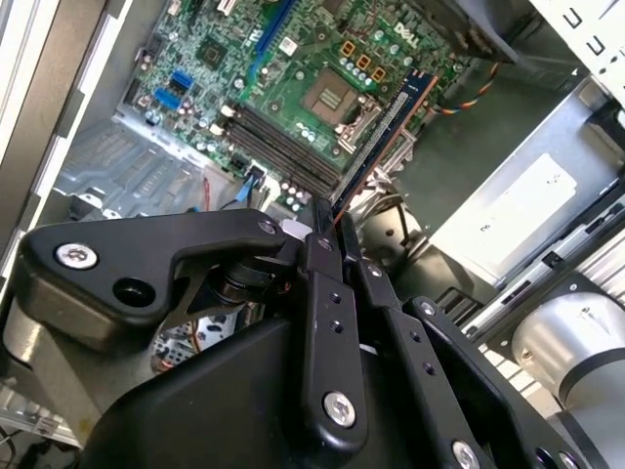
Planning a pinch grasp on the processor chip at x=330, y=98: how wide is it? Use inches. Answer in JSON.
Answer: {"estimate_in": 1.6}
